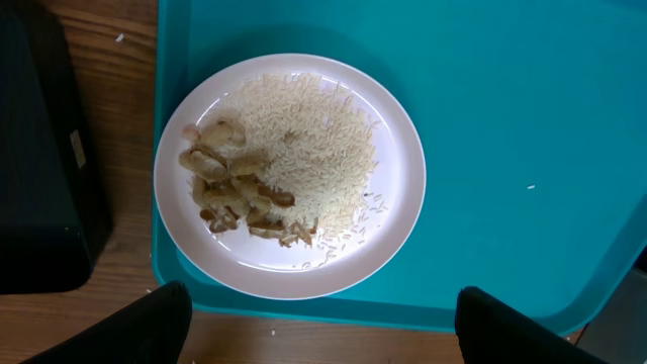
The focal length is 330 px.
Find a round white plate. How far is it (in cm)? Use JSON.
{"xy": [301, 272], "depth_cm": 27.2}
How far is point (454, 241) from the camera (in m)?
0.281
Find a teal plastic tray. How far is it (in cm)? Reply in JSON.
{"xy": [513, 75], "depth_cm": 22.7}
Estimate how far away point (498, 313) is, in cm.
7.4
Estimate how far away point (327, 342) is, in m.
0.321
